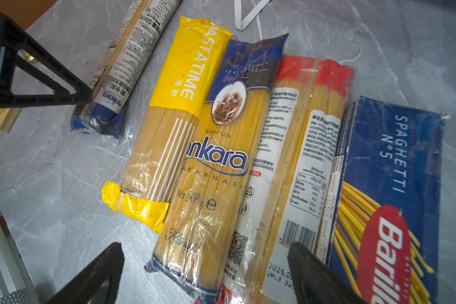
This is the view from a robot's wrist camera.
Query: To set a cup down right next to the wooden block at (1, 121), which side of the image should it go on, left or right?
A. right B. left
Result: B
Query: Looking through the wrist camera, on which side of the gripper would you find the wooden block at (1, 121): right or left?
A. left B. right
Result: A
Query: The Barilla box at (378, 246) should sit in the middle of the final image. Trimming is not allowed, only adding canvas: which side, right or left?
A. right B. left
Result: A
